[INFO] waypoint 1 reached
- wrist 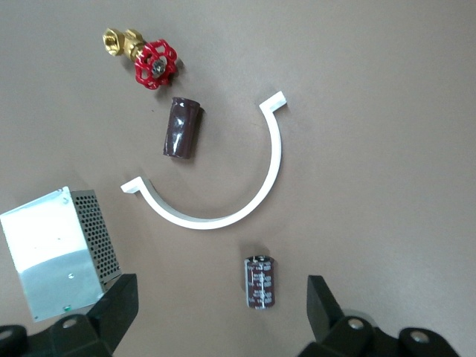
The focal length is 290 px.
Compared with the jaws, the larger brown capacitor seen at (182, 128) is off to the left.
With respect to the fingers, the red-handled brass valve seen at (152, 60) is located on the left.
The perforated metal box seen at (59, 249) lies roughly 0.241 m from the fingertips.
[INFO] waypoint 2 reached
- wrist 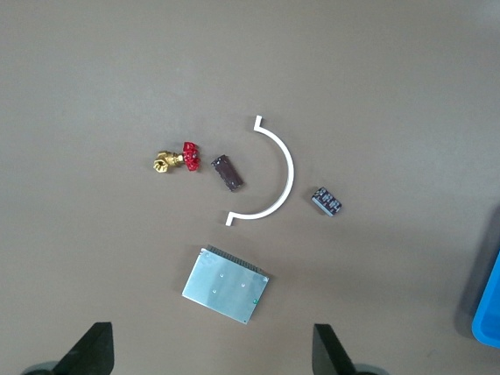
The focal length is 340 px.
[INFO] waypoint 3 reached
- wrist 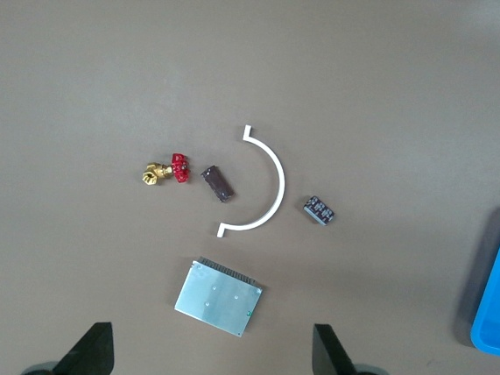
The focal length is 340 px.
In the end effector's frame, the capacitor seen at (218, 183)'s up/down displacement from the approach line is 0.077 m up.
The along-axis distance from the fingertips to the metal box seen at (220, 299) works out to 0.422 m.
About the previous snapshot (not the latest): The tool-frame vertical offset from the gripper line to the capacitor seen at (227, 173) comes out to 0.096 m up.
